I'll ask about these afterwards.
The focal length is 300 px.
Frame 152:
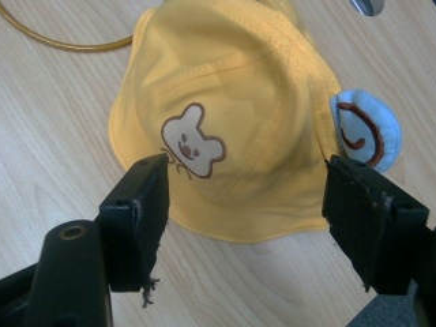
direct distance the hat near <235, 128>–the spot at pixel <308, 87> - 4.3 cm
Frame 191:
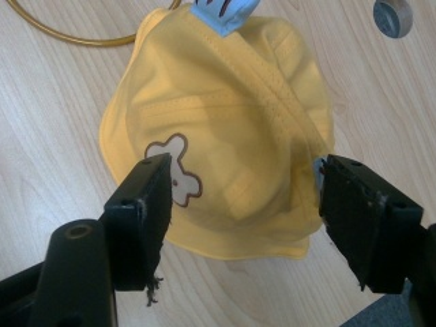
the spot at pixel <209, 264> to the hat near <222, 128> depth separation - 9.5 cm
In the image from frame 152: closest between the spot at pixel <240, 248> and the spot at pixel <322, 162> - The spot at pixel <322, 162>
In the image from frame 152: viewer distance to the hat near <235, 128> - 16.2 cm
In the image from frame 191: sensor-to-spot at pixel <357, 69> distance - 30.1 cm
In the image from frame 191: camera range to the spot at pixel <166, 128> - 17.4 cm
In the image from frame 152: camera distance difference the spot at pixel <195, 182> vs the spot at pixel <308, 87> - 5.6 cm
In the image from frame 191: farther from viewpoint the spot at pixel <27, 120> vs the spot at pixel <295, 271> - The spot at pixel <295, 271>
